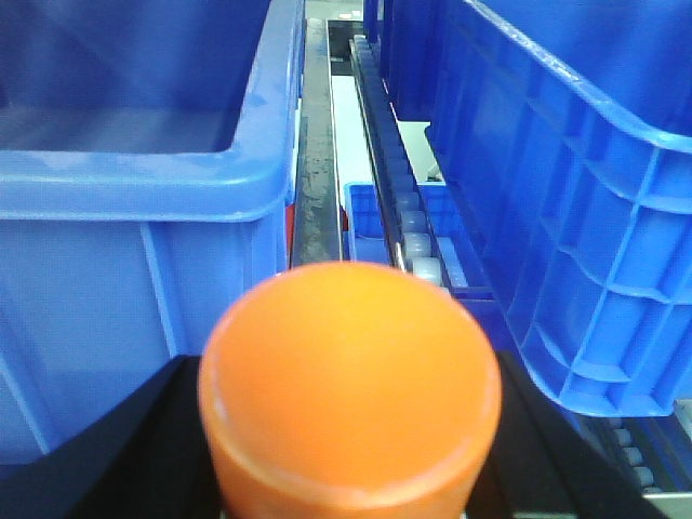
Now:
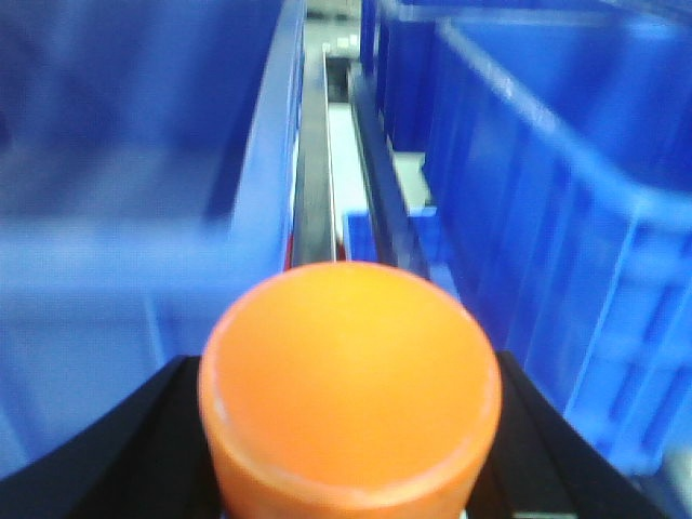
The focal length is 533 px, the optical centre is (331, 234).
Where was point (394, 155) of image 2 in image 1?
[398, 124]
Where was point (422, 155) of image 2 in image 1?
[427, 124]
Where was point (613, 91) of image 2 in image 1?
[625, 52]
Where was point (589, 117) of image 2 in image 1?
[601, 80]
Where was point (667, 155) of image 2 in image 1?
[681, 118]
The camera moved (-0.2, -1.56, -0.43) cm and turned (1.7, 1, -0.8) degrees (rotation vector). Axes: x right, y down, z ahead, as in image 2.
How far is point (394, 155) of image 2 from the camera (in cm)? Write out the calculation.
Same point in image 1: (398, 124)
Lens distortion: small
Without the rotation = (398, 124) rotated by (-1.7, -1, 0.8) degrees = (390, 141)
Disparity in y = 141 − 155 = -14 px
Pixels from centre = 141 − 234 = -93 px
Depth = (focal length × move down − pixels from centre × move ahead) ÷ disparity = (533 × (-1.56) − (-93) × (-0.43)) ÷ (-14) = (-831.48 − 39.99) ÷ (-14) = -871.47 ÷ (-14) = 62.2 cm
